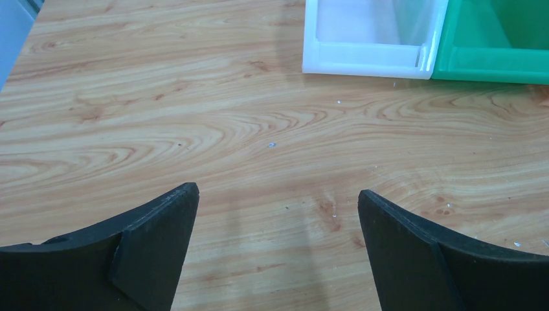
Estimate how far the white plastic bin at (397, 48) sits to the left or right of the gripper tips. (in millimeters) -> 104 right
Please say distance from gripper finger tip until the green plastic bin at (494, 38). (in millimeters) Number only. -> 340
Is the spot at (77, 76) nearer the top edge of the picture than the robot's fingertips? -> yes
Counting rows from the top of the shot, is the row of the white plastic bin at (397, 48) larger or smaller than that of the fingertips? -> smaller
